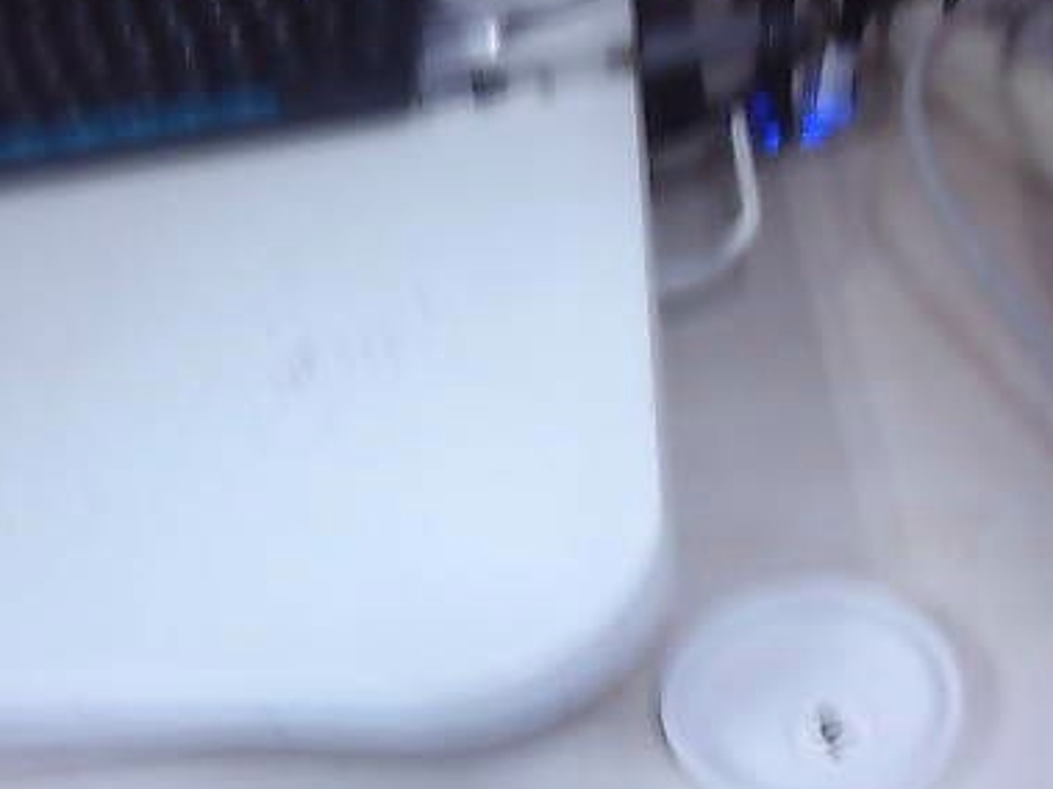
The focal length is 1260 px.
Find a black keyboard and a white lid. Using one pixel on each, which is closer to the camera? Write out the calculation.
Black keyboard: at (84, 26), depth: about 50.8 cm
White lid: at (812, 698), depth: about 30.7 cm
Comparison: 30.7 < 50.8
Closer: white lid
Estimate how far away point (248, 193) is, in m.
0.446
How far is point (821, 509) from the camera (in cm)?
35.5
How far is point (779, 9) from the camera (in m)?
0.506
